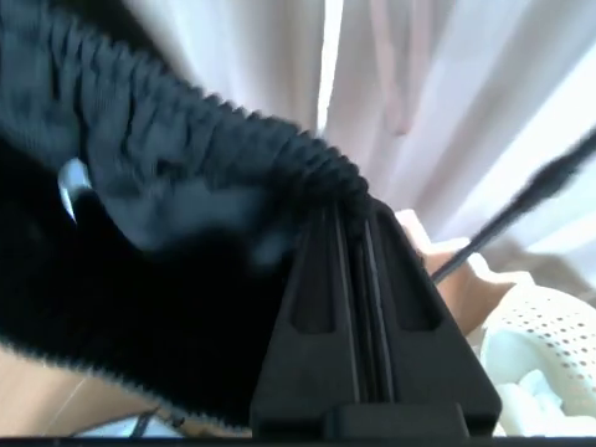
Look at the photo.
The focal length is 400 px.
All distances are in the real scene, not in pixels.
The distance from pixel x=551, y=282 to pixel x=560, y=217 is thirty-five centimetres.
Pixel x=551, y=282 and pixel x=560, y=217 differ in depth, and the closer of them is pixel x=560, y=217.
In this image, the depth of pixel x=275, y=99 is roughly one hundred ten centimetres.
The camera sees pixel x=113, y=400 at a depth of one hundred eleven centimetres.
Pixel x=508, y=246 sits one hundred eight centimetres from the camera.
The camera is separated from pixel x=533, y=427 by eighty-one centimetres.
The estimated depth of pixel x=493, y=116 from the camera is seventy-six centimetres.
Going straight from pixel x=113, y=400 to pixel x=493, y=116 covers one hundred sixteen centimetres.
